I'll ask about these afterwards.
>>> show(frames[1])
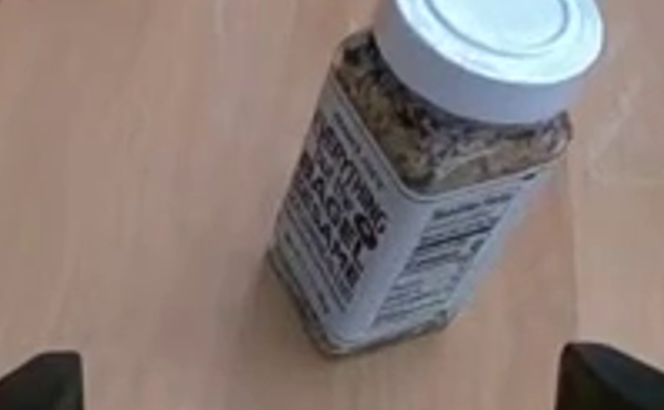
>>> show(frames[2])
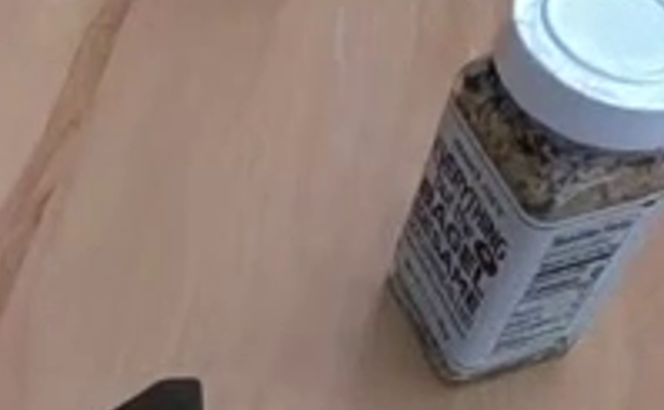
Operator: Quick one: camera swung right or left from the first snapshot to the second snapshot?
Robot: left
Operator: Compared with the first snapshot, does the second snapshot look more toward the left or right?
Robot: left
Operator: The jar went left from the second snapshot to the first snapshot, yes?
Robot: yes
